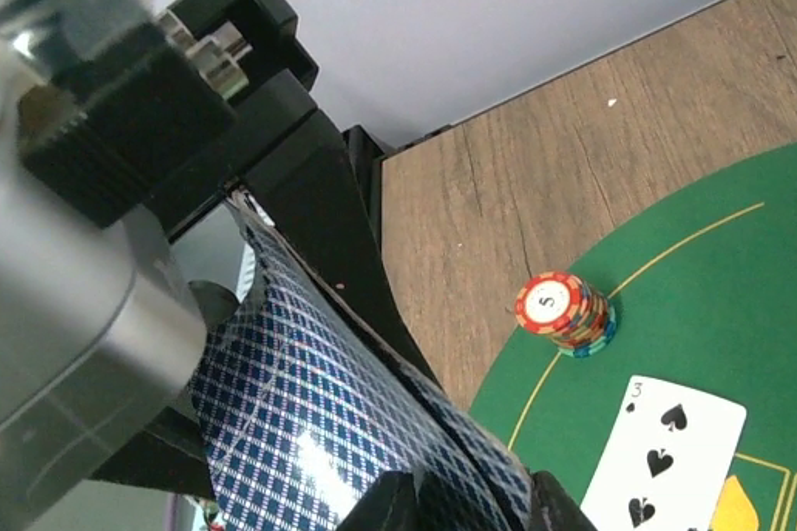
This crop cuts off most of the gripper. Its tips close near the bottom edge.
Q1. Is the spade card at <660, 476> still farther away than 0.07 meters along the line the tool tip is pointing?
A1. yep

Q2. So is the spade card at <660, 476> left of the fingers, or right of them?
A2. right

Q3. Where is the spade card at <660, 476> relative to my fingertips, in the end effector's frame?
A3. 0.098 meters to the right, then 0.139 meters down, then 0.161 meters forward

